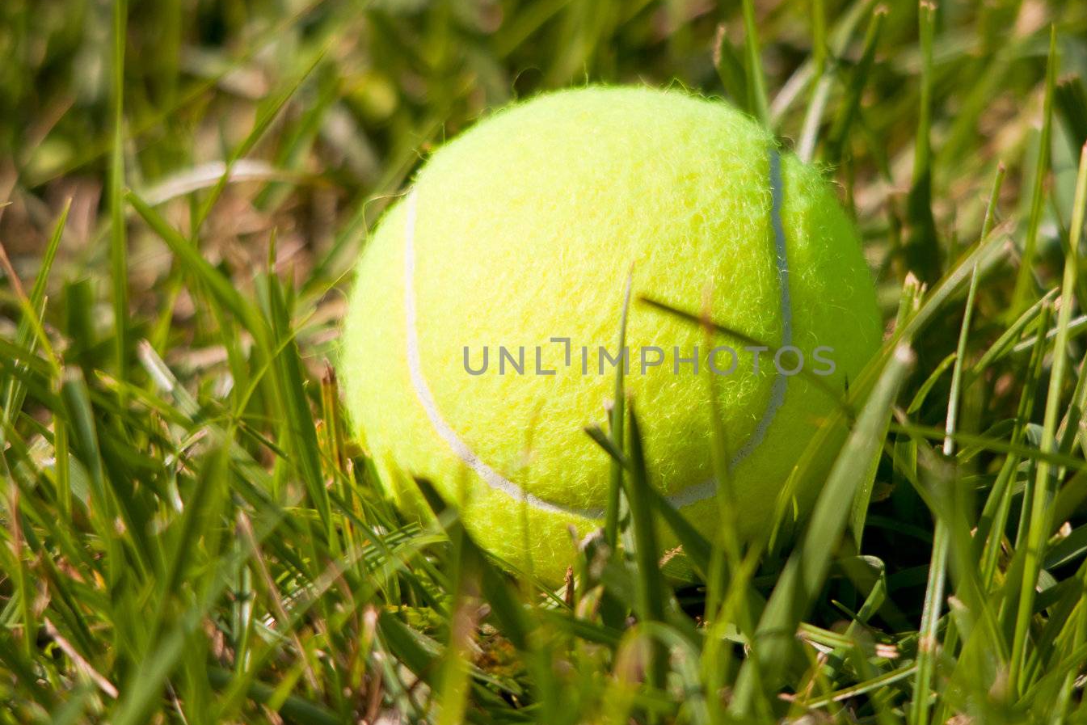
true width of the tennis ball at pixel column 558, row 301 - 66 millimeters
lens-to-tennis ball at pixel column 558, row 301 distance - 211 millimeters
